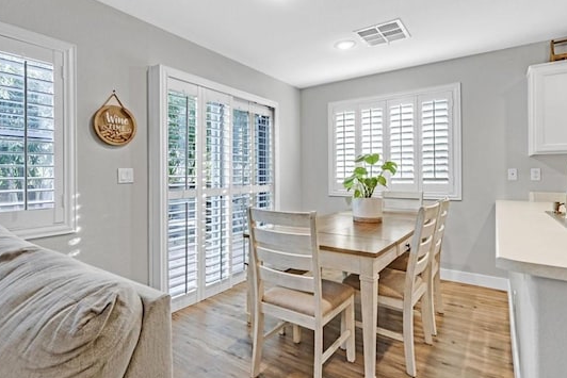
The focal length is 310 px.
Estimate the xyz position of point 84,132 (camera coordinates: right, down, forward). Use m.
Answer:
(-1.41, -0.41, 2.21)

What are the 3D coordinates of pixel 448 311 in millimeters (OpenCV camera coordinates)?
(1419, 1049, 2676)

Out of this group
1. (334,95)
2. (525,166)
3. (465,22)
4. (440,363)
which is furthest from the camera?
(334,95)

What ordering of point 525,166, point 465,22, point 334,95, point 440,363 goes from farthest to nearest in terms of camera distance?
1. point 334,95
2. point 525,166
3. point 465,22
4. point 440,363

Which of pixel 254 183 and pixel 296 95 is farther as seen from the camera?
pixel 296 95

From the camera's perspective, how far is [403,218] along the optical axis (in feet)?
8.74

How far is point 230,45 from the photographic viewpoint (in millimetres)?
3014

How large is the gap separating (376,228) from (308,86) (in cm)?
282

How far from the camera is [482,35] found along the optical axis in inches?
108

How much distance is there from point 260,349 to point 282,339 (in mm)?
501

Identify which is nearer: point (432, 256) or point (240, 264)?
point (432, 256)

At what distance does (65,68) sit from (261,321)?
82.6 inches

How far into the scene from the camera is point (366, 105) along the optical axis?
3.92 meters

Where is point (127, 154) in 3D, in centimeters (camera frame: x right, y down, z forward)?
(-124, -28, 247)

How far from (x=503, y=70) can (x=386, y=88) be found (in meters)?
1.21

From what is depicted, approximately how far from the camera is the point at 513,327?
6.89 ft

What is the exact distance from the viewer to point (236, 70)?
3420mm

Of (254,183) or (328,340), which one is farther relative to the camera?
(254,183)

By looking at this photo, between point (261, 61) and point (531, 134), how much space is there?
2791mm

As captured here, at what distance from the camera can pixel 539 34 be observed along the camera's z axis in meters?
2.70

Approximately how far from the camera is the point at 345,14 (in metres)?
2.40

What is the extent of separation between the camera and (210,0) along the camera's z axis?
2.23 m

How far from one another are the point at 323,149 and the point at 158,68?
247 centimetres
